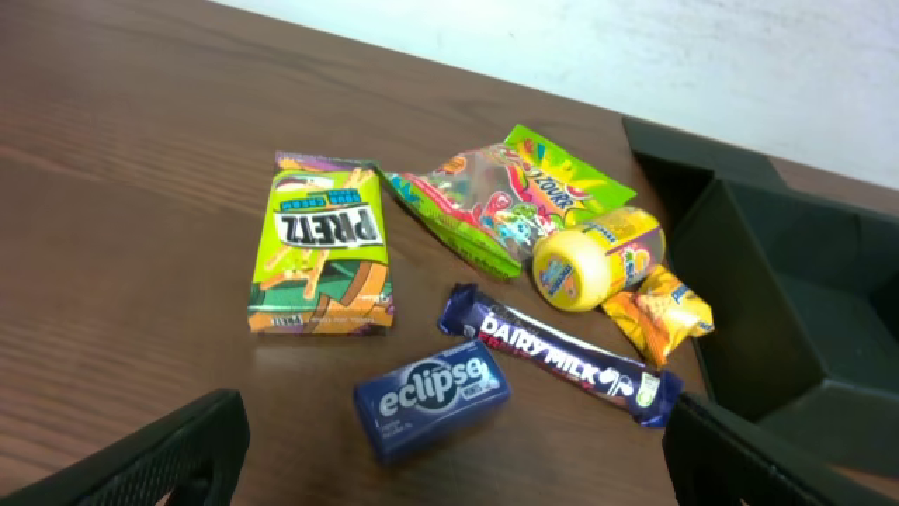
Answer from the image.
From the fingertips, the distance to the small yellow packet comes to 9.5 inches.
